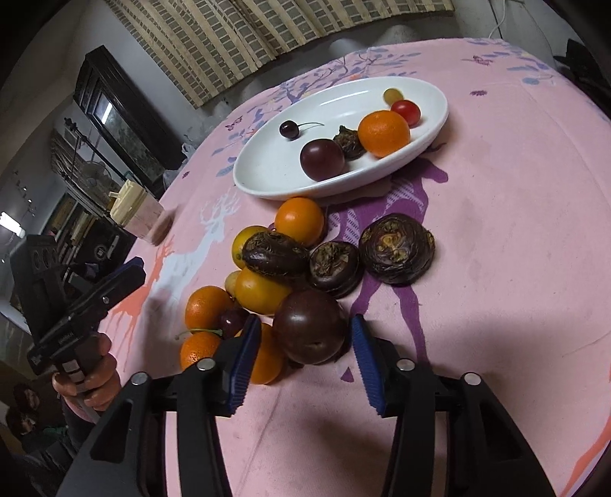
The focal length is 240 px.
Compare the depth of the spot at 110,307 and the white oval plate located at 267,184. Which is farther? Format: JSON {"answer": "white oval plate located at 267,184"}
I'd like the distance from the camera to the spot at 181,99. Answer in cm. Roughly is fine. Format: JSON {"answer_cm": 110}
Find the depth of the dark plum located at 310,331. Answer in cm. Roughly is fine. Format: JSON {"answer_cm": 11}
